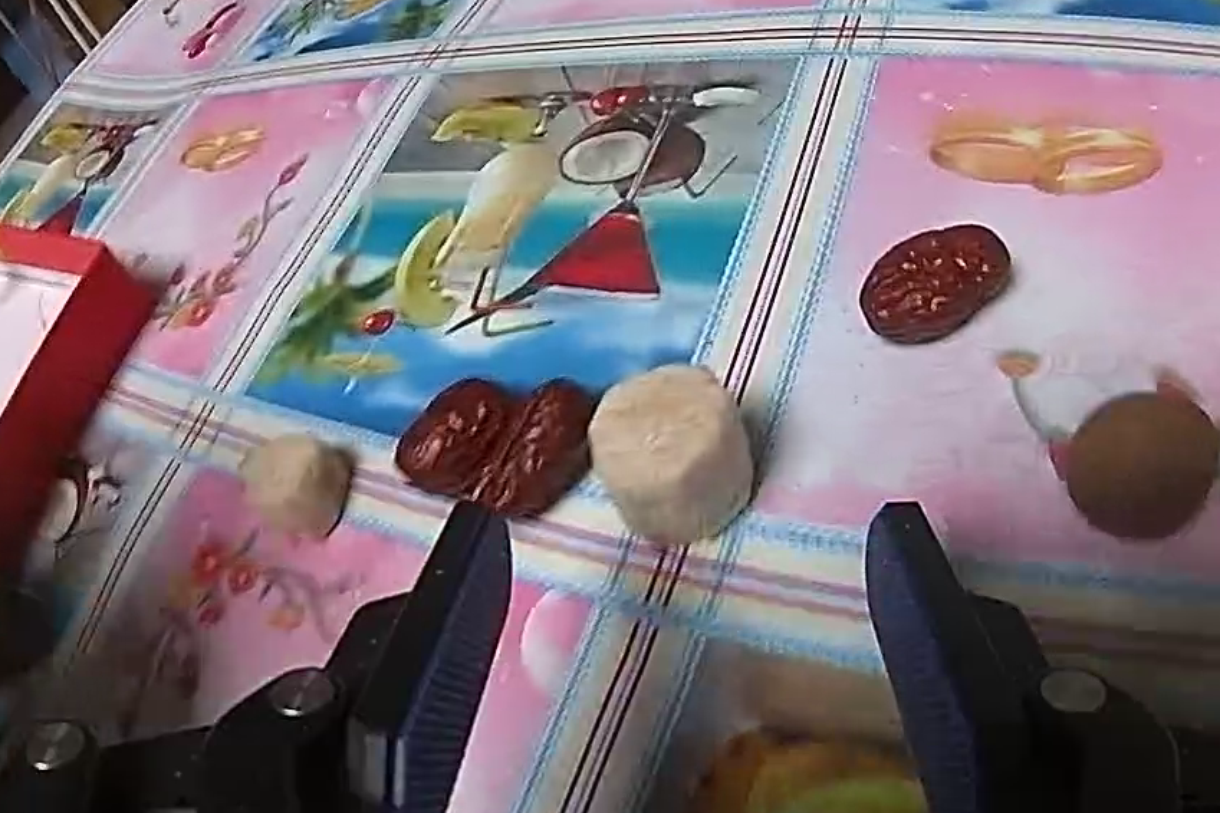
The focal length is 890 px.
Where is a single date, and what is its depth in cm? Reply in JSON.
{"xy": [936, 280], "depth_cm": 15.6}
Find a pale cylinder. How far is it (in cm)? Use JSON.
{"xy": [673, 450], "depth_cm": 13.5}
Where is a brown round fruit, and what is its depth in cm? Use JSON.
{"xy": [1144, 467], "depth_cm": 11.8}
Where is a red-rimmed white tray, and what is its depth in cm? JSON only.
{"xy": [38, 385], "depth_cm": 20.6}
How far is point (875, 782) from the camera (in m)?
0.116
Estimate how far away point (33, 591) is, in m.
0.187
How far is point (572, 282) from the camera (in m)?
0.199
